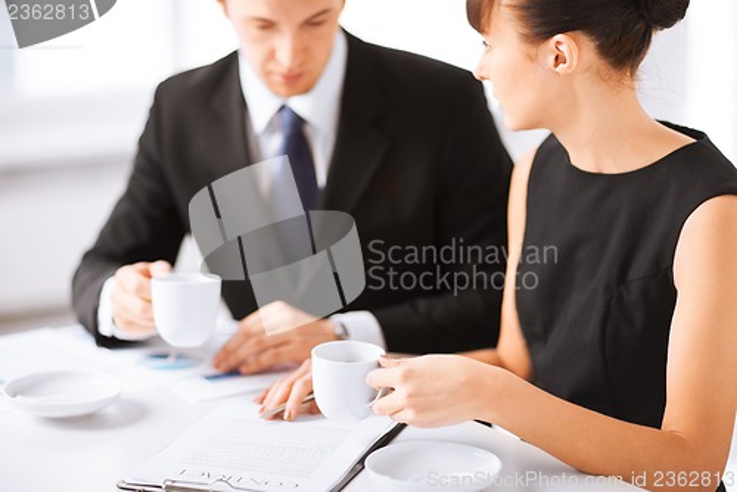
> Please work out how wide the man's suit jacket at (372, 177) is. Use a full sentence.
The man's suit jacket at (372, 177) measures 500 mm across.
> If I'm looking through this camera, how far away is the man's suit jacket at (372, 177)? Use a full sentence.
The man's suit jacket at (372, 177) appears at a camera distance of 2101 mm.
